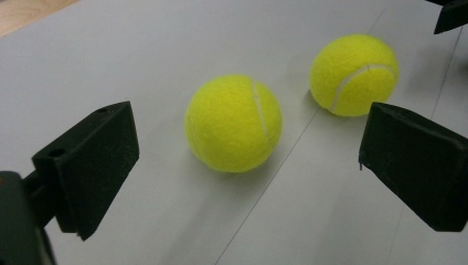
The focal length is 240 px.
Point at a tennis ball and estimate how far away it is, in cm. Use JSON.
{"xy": [233, 115], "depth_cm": 13.7}
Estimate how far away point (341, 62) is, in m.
0.175
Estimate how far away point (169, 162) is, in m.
0.183
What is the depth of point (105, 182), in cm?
7.4
